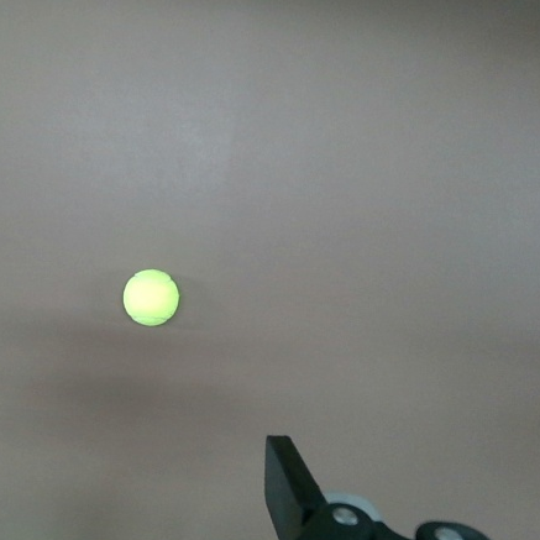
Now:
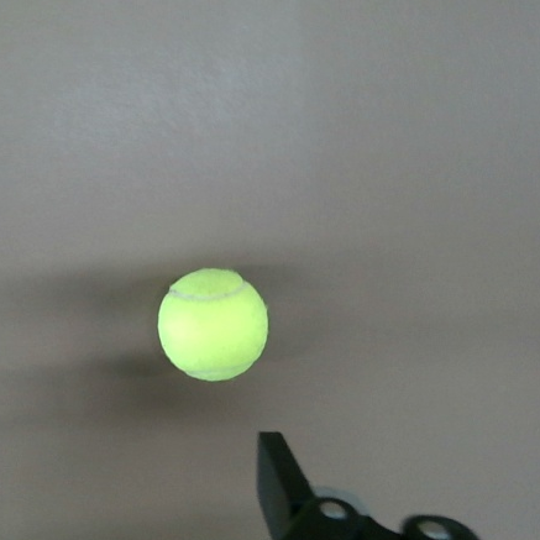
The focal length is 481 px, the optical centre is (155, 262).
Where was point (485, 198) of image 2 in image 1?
[304, 266]
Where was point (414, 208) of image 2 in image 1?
[268, 263]
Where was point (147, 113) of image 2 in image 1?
[143, 186]
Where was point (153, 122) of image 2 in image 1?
[145, 191]
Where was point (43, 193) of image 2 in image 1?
[82, 214]
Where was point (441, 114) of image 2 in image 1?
[289, 219]
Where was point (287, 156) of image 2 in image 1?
[208, 223]
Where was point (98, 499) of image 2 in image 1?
[71, 384]
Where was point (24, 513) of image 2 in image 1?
[29, 383]
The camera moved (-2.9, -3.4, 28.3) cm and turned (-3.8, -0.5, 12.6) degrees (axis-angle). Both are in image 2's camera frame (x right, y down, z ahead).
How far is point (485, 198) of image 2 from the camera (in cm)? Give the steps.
Match in image 1: (304, 266)
Lens distortion: small
Without the rotation = (304, 266) rotated by (3.8, 0.5, -12.6) degrees = (303, 201)
Shift in x = 303 - 485 = -182 px
Pixels from centre = 303 - 155 = 148 px
Depth = (focal length * move right - pixels from centre * move ahead) / shift = (481 * (-2.9) - 148 * 28.3) / (-182) = (-1394.9 - 4188.4) / (-182) = -5583.3 / (-182) = 30.7 cm
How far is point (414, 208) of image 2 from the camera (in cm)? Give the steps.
Match in image 1: (268, 263)
Lens distortion: small
Without the rotation = (268, 263) rotated by (3.8, 0.5, -12.6) degrees = (267, 206)
Shift in x = 267 - 414 = -147 px
Pixels from centre = 267 - 155 = 112 px
Depth = (focal length * move right - pixels from centre * move ahead) / shift = (481 * (-2.9) - 112 * 28.3) / (-147) = (-1394.9 - 3169.6) / (-147) = -4564.5 / (-147) = 31.1 cm
